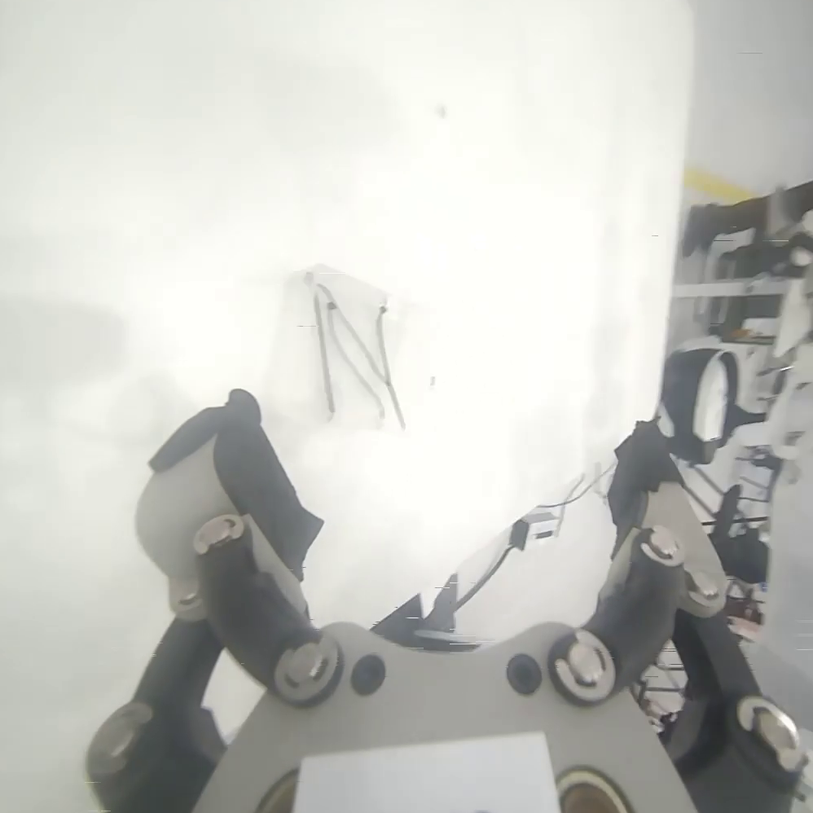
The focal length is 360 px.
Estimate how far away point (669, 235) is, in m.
0.570
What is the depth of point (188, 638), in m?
0.078
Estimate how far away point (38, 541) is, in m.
0.183
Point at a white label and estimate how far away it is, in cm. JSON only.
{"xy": [481, 793], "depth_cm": 4.7}
